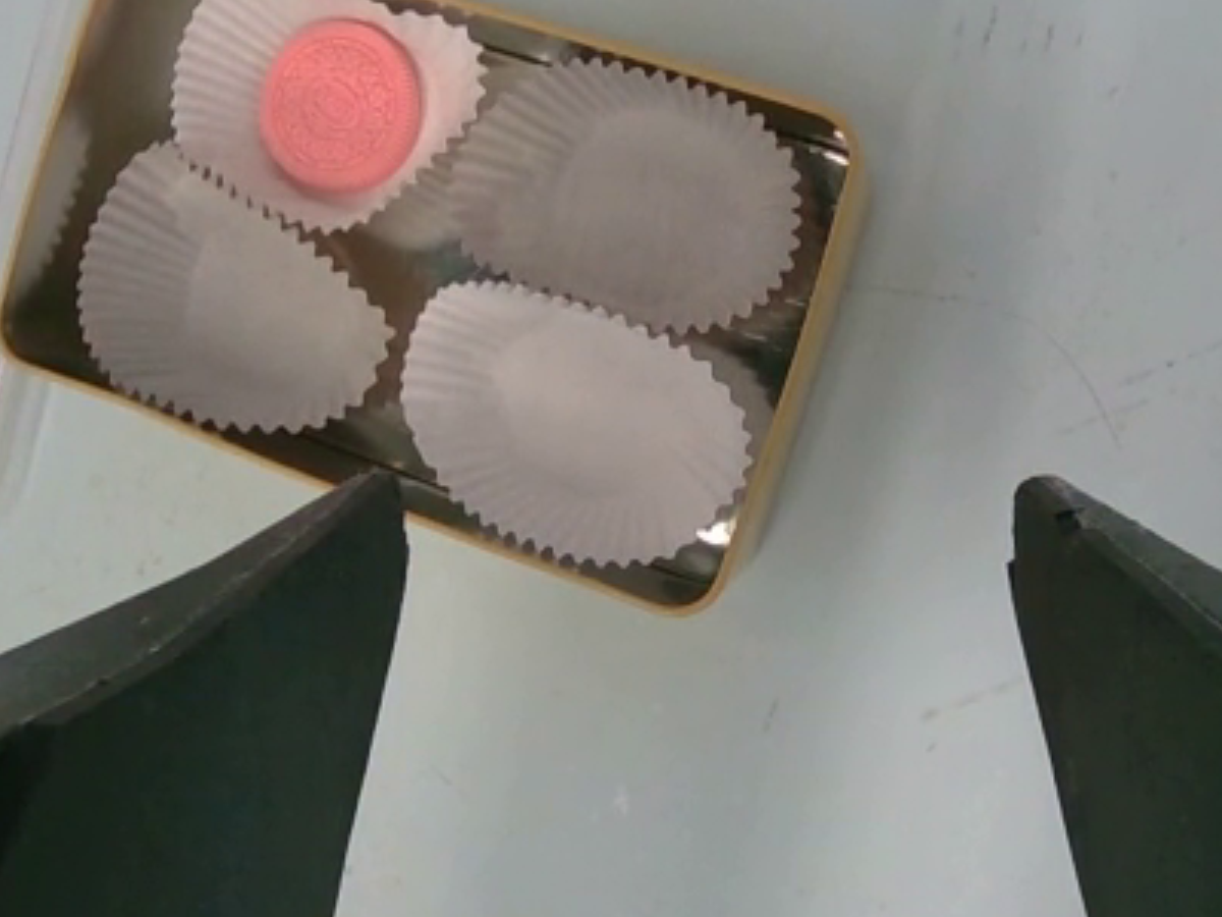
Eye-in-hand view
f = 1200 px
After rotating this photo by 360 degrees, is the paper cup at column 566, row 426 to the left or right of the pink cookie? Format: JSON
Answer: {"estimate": "right"}
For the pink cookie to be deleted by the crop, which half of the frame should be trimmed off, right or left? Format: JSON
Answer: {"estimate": "left"}
